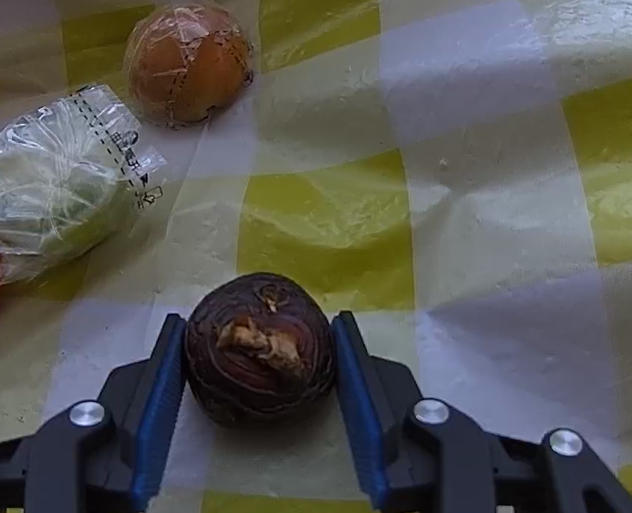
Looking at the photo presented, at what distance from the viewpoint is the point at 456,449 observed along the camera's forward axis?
7.3cm

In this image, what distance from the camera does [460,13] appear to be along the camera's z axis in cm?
15.2

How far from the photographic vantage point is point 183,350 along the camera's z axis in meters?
0.11

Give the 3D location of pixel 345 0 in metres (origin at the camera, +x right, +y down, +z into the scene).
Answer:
(0.016, -0.112, 0.181)

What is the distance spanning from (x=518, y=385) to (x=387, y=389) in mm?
51

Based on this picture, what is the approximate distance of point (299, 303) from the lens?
0.12 m

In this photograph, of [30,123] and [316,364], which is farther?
[30,123]

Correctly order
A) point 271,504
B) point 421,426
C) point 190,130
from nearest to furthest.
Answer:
point 421,426
point 271,504
point 190,130

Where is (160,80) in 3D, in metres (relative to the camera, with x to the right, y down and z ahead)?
(-0.064, -0.073, 0.175)

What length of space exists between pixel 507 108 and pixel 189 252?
0.12 m

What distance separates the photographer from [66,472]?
0.06 metres

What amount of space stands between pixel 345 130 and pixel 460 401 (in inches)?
3.98

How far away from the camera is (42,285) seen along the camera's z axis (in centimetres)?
14.8

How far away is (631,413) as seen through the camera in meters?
0.10

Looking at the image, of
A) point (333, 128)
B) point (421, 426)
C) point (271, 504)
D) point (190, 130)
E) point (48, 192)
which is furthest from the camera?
point (190, 130)

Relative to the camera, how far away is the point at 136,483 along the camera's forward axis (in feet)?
0.22

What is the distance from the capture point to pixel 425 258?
0.14 metres

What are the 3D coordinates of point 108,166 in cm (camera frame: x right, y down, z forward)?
(-6.6, -2.8, 13.5)

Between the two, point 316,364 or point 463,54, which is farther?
point 463,54

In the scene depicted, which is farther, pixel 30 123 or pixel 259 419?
pixel 30 123

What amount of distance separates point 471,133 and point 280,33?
0.11m

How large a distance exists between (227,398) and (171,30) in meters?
0.15

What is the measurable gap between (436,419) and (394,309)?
5.9cm
